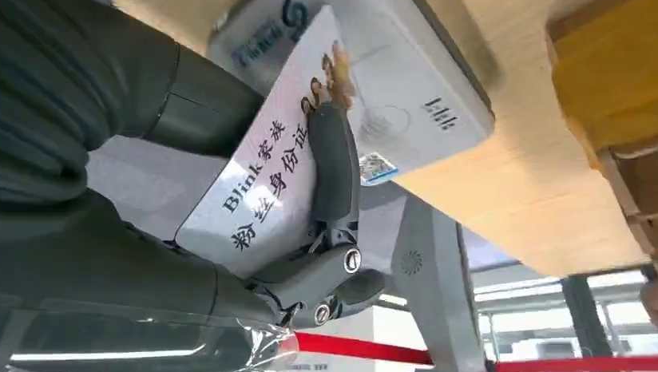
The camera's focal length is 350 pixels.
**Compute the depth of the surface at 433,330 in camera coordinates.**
About 43.2 inches

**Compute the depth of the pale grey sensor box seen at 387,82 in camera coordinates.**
About 5.4 inches

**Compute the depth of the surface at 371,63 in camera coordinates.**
About 5.1 inches

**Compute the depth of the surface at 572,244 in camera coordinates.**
About 15.1 inches

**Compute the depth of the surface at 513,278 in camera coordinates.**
About 113.4 inches

